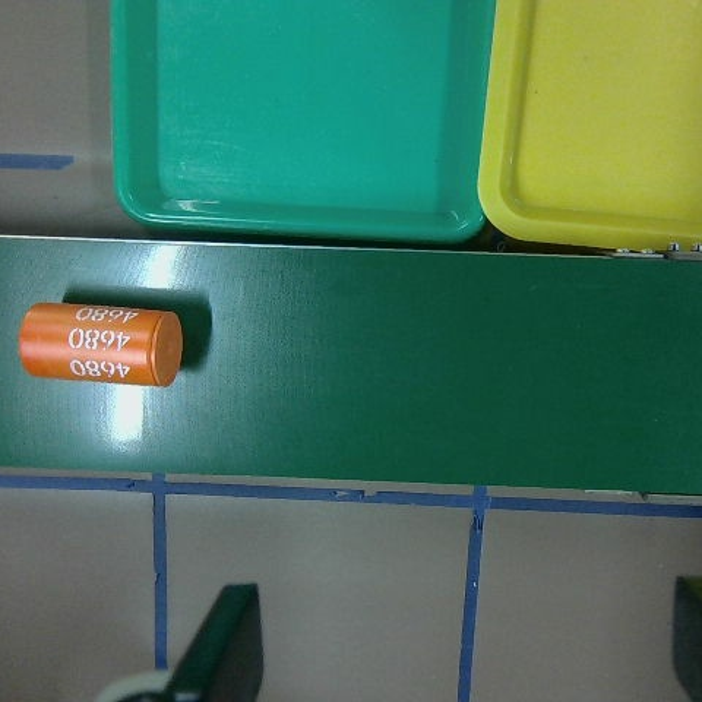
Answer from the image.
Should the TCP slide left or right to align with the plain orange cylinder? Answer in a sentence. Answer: Measured against the claw, the plain orange cylinder lies left.
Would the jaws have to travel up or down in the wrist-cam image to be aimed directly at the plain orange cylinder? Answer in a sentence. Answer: From the wrist cam's viewpoint, getting the tool on the plain orange cylinder means going up.
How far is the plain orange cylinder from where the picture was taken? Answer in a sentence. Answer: Seen from the camera, the plain orange cylinder lies at a depth of 15.7 inches.
